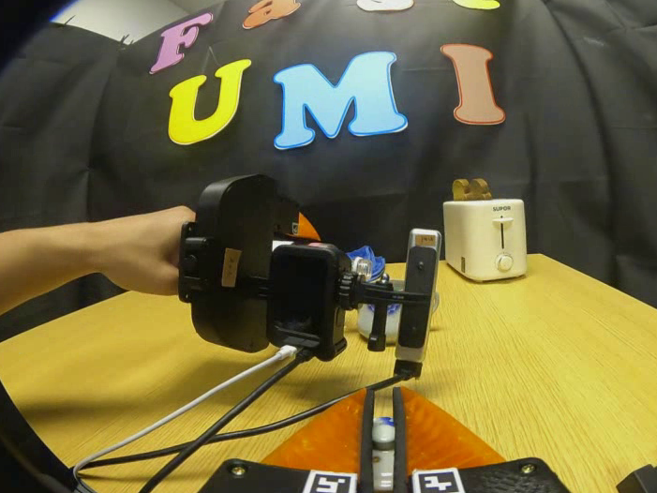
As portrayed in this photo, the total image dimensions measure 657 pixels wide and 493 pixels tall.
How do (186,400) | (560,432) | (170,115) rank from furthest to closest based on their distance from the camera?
1. (170,115)
2. (186,400)
3. (560,432)

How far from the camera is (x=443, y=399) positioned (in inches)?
7.92

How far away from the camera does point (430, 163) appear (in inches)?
27.00

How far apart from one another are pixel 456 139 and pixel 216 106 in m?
0.692

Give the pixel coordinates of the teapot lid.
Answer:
[383, 435]

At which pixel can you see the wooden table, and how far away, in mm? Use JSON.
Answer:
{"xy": [575, 367], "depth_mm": 184}

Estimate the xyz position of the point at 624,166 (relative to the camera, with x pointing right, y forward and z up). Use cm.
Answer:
(67.9, 41.9, 23.9)

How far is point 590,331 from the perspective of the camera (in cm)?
23.4

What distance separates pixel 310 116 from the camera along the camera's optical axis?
28.49 inches

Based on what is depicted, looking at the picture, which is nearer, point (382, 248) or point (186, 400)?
point (186, 400)

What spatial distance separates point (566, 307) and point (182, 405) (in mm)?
492

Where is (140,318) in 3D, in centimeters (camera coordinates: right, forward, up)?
(-39.7, 51.4, -15.5)

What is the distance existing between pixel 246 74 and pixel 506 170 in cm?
80.5

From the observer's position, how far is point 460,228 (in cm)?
52.0

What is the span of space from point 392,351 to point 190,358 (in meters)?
0.255

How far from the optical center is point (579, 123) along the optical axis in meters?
0.514

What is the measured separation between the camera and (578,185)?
1.795ft

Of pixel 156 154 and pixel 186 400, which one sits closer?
pixel 186 400

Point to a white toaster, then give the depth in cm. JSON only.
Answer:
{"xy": [485, 239], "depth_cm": 46.7}

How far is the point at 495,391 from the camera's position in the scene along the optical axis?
0.193 metres
